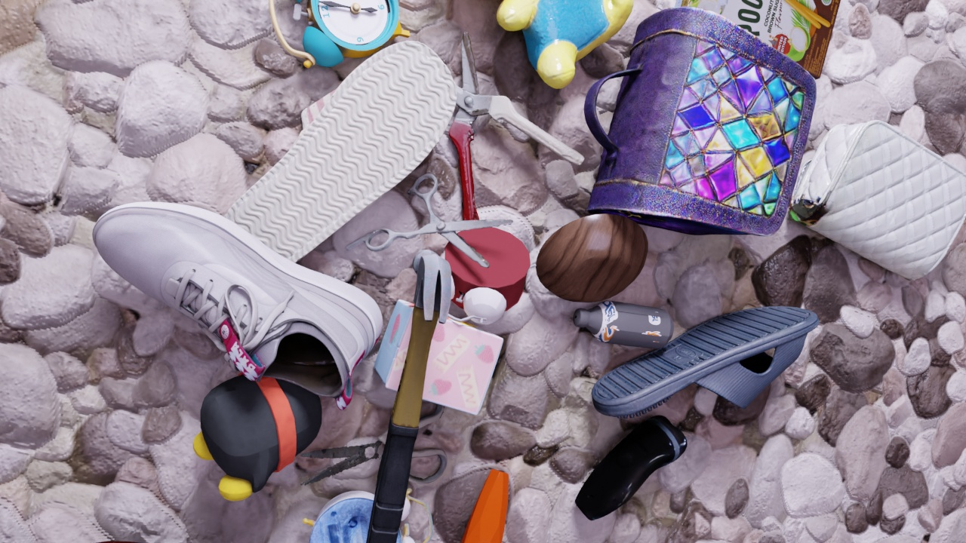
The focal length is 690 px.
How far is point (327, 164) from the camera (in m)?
0.638
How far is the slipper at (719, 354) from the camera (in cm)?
76.4
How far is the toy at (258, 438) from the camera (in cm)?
63.8
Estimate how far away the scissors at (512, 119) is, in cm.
70.7
